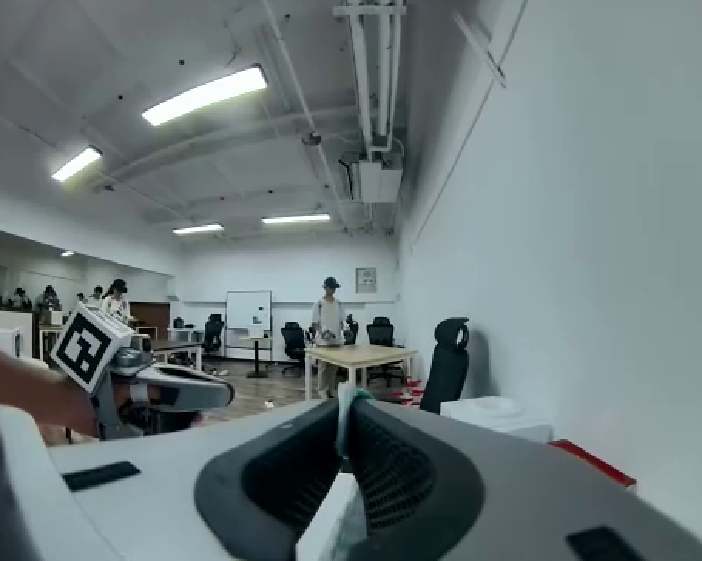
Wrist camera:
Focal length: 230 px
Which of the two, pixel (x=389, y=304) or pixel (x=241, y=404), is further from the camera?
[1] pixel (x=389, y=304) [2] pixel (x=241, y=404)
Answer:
1
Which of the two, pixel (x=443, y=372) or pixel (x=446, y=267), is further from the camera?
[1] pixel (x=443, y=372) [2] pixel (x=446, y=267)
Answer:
2
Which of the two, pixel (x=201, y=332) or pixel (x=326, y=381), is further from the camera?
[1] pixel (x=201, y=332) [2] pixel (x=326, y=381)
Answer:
1
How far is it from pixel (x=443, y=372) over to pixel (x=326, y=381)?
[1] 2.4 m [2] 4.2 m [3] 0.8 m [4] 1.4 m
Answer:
1
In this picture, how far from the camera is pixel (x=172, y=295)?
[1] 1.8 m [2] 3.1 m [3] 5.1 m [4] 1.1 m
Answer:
3
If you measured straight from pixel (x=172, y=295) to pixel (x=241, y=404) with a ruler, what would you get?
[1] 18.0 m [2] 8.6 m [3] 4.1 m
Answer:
3
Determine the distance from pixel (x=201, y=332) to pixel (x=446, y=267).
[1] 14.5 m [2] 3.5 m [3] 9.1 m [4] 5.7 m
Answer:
4
